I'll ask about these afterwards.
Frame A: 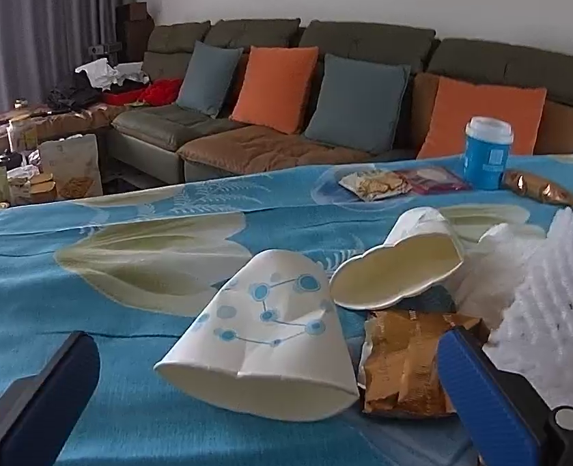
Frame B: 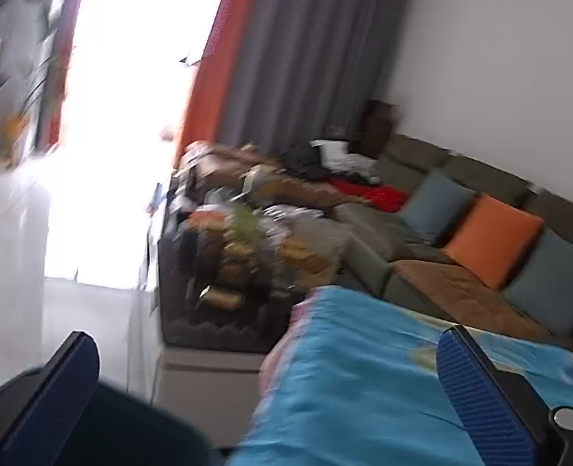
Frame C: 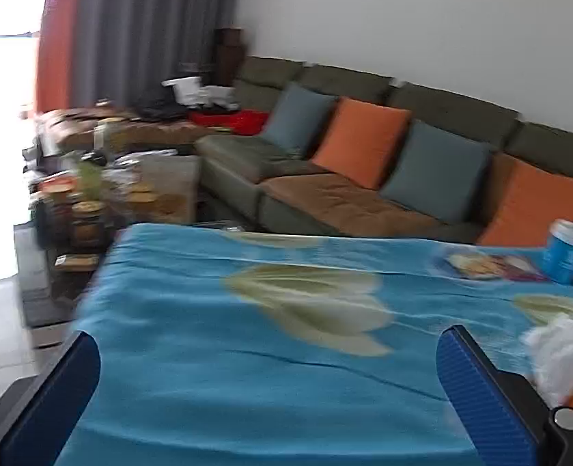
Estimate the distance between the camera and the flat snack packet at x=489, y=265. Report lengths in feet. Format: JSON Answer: {"answer_ft": 1.6}
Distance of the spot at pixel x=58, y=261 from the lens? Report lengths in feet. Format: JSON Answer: {"answer_ft": 3.0}
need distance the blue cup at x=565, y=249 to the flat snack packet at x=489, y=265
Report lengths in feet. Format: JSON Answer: {"answer_ft": 0.4}
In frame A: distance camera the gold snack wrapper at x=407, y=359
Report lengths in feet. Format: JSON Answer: {"answer_ft": 0.6}
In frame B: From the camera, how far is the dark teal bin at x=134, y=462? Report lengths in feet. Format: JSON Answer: {"answer_ft": 1.0}
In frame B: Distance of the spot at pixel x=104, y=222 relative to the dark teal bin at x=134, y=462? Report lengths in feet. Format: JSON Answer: {"answer_ft": 7.5}
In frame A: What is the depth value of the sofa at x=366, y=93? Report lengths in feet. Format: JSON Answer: {"answer_ft": 5.2}
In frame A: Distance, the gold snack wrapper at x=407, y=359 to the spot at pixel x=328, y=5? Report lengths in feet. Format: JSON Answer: {"answer_ft": 7.5}
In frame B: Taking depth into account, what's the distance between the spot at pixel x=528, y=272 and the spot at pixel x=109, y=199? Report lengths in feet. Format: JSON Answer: {"answer_ft": 8.4}
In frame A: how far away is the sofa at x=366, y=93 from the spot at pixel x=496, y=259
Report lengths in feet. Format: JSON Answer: {"answer_ft": 4.9}
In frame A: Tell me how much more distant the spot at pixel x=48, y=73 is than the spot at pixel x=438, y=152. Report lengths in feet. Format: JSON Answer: {"answer_ft": 5.5}
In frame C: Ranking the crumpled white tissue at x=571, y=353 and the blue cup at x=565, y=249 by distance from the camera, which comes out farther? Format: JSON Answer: {"answer": "blue cup"}
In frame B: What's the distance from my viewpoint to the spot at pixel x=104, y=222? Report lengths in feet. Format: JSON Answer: {"answer_ft": 7.7}
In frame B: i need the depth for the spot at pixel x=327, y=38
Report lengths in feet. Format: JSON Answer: {"answer_ft": 12.0}
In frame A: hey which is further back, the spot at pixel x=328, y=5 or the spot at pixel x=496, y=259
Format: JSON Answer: {"answer": "spot at pixel x=328, y=5"}
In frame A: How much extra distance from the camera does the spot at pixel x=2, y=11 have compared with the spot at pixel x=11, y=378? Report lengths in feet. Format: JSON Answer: {"answer_ft": 7.7}
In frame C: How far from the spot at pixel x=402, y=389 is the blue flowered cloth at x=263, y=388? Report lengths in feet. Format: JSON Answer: {"answer_ft": 0.3}
